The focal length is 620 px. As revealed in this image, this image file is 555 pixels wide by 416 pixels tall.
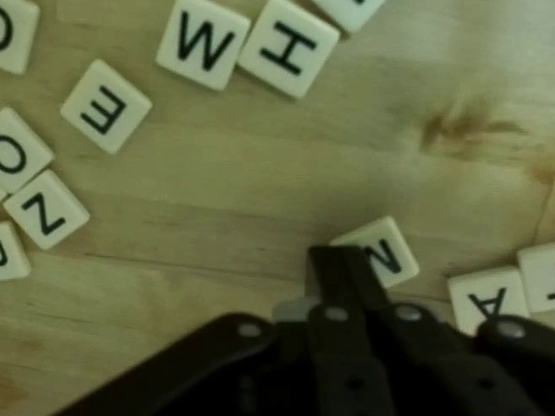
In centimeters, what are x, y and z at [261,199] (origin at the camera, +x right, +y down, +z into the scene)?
(-0.5, -0.2, 17.2)

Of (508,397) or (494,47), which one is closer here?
(508,397)

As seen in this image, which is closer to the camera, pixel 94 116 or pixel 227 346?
pixel 227 346

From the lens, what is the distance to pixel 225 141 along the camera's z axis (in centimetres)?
16.6

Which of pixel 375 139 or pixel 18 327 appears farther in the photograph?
pixel 18 327

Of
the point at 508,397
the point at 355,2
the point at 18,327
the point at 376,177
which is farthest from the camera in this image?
the point at 18,327

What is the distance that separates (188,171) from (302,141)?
1.28 inches

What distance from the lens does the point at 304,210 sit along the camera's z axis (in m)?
0.172

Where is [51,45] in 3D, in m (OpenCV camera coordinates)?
(-0.059, -0.043, 0.158)

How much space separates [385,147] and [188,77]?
53 millimetres

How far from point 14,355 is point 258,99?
12.3 cm

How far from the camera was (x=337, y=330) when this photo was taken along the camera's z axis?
0.122 meters

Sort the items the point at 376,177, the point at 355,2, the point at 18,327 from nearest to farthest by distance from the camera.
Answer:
the point at 355,2, the point at 376,177, the point at 18,327

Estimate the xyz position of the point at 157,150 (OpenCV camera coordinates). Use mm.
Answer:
(-33, -16, 168)

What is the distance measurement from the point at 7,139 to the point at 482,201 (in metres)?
0.129

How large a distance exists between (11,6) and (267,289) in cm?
10.3

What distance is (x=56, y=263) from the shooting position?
18.7 cm

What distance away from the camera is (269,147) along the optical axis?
0.543 feet

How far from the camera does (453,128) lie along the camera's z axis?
0.160 meters

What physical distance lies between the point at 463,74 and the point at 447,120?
0.45 inches

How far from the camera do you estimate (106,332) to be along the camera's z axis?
196mm

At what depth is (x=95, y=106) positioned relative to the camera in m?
0.160

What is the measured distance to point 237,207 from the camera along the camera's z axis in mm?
174
